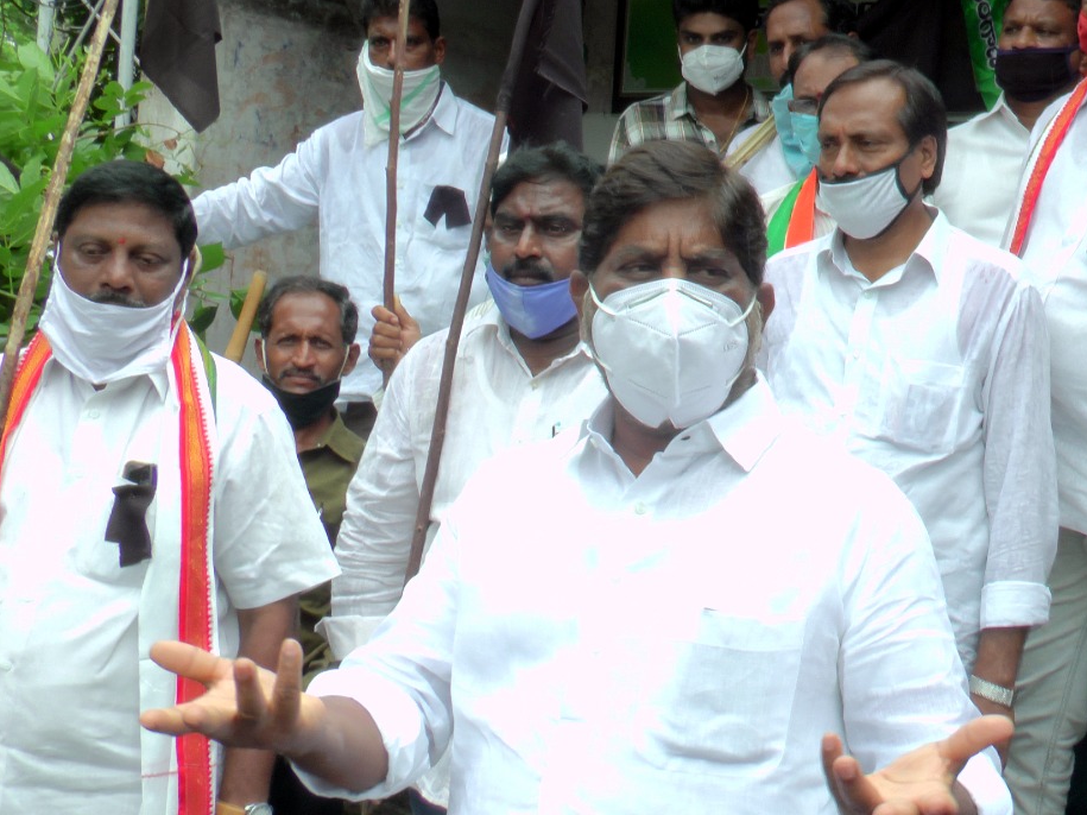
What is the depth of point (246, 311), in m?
5.332
